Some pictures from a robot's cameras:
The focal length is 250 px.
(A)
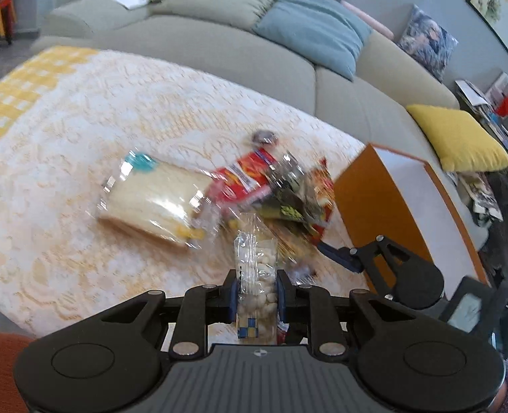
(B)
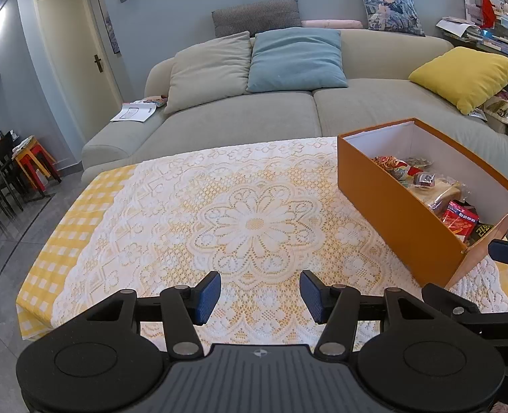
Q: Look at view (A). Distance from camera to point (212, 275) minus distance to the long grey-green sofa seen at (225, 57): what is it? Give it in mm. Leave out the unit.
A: -339
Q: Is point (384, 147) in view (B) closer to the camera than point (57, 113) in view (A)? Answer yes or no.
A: No.
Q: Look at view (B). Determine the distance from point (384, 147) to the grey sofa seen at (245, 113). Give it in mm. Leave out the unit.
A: 555
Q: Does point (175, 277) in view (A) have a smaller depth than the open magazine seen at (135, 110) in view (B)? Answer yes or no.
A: Yes.
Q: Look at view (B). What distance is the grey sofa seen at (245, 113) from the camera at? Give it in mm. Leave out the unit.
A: 868
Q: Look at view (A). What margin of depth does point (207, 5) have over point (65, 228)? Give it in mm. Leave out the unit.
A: 486
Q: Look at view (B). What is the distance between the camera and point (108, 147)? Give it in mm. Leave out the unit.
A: 900
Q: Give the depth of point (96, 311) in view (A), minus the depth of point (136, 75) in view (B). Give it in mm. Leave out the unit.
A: -1263
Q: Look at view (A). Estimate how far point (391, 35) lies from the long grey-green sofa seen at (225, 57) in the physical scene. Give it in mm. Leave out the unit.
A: 1036
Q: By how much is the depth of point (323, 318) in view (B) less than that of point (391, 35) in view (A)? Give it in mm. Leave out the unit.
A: 875
